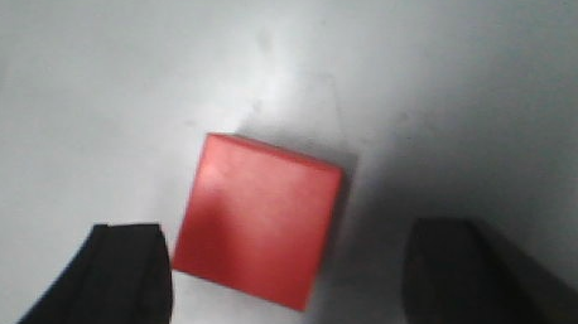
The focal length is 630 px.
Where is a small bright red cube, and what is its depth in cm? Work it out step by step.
Position in the image: (263, 199)
Endpoints: (237, 289), (278, 148)
Size in pixels = sqrt((278 - 237)^2 + (289 - 148)^2) = 147 px
Real size ≈ 3.3 cm
Depth = focal length * real size / size in pixels = 630 * 3.3 / 147 = 14.1 cm
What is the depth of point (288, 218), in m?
0.141
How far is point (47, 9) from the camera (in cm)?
19.3
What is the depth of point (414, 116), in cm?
17.4
